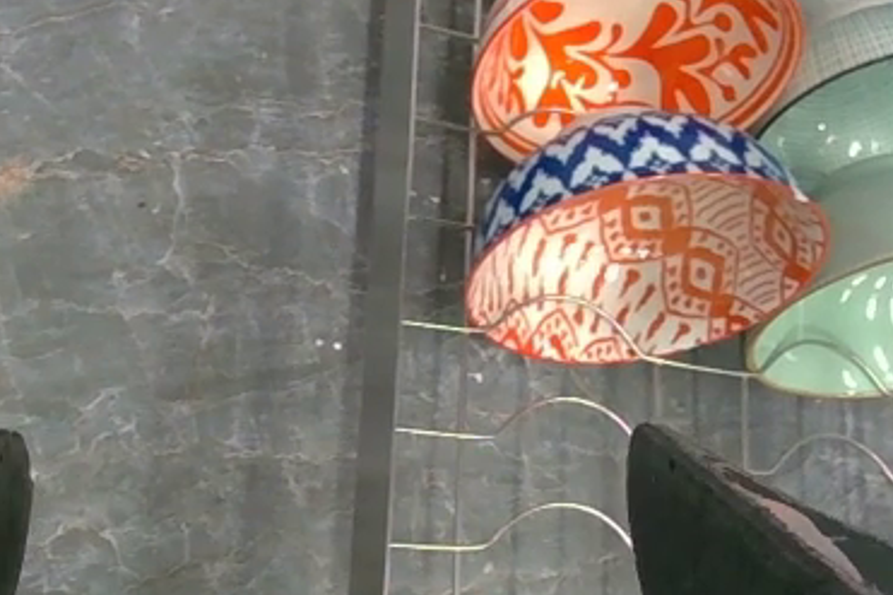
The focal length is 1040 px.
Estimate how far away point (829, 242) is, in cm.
32.3
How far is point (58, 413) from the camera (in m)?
0.357
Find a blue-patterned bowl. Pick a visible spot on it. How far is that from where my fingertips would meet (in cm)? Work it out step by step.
Where the fingertips would meet: at (322, 454), depth: about 14.9 cm
Blue-patterned bowl: at (648, 237), depth: about 38.1 cm
Forward = object depth - fingertip depth = 38.1 - 14.9 = 23.2 cm
Right of the fingertips: about 11.7 cm
Down from the fingertips: about -5.0 cm
Total distance = sqrt(forward^2 + right^2 + down^2) = sqrt(23.2^2 + 11.7^2 + (-5.0)^2) = 26.5 cm
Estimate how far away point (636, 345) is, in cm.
39.0
